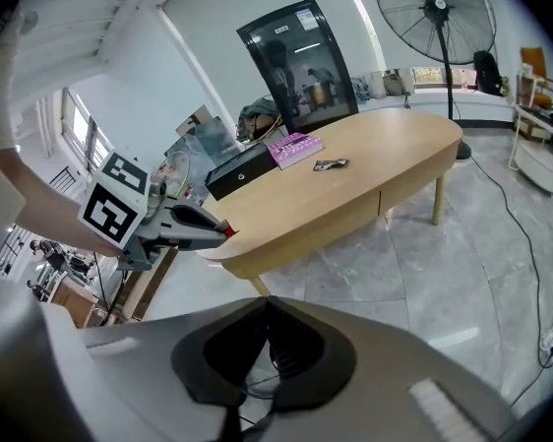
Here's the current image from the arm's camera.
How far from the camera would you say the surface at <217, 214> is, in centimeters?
43.3 cm

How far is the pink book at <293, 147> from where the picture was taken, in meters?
0.476 m

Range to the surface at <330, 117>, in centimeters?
66.0 cm

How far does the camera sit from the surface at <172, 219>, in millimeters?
175 mm

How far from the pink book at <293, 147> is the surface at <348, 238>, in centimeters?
49.9 cm

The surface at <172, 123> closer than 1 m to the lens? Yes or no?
no

